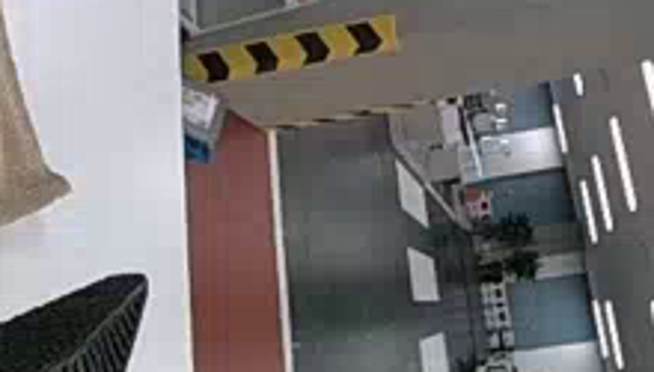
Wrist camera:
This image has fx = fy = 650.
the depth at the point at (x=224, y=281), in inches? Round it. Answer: about 101 inches
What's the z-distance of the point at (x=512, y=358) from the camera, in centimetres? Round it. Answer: about 1395 centimetres
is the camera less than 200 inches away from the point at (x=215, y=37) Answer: yes
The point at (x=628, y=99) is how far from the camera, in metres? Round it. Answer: about 7.17 metres
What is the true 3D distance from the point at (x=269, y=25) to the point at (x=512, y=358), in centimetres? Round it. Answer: about 1312 centimetres
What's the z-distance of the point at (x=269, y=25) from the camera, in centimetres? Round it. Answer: about 229 centimetres
